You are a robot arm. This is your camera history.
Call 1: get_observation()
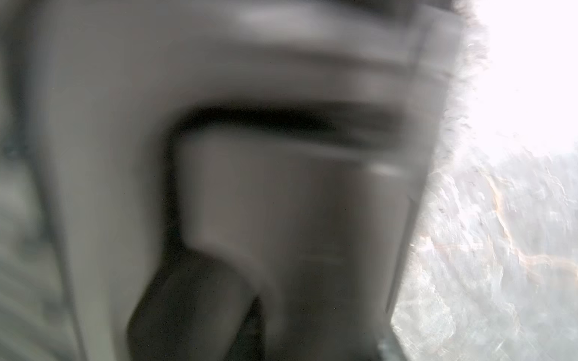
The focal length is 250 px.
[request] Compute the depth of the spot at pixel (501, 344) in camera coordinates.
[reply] Looks like 0.236 metres.
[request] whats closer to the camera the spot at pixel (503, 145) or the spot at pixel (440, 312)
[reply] Should be the spot at pixel (503, 145).
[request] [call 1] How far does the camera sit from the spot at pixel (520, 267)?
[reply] The camera is 0.206 metres from the spot at pixel (520, 267).
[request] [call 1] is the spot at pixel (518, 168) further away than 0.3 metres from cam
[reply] No
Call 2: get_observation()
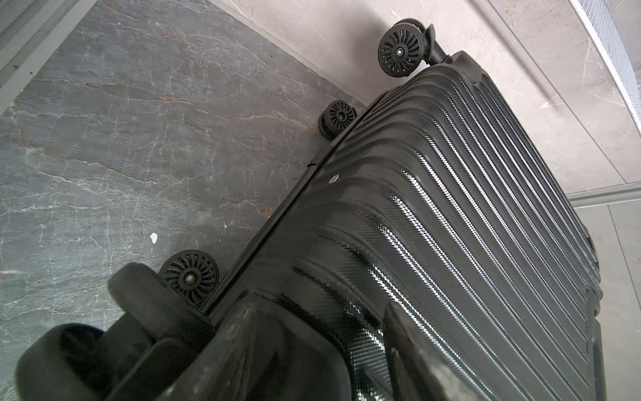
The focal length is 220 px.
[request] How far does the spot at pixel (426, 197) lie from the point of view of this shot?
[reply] 0.140 metres from the camera.
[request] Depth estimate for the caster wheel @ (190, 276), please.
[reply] Somewhere near 0.243 metres.
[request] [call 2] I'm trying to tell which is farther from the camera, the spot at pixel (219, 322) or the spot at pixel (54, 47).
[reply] It would be the spot at pixel (54, 47).
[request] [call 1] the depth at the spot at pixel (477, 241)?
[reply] The camera is 0.214 metres from the spot at pixel (477, 241).
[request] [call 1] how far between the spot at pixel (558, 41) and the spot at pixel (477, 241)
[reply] About 0.154 metres.
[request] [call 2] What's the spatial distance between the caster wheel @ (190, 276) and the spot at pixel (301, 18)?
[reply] I'd say 0.395 metres.
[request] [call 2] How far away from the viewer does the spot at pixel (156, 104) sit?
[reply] Looks like 0.269 metres.
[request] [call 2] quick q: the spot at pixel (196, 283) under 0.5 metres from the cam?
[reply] Yes
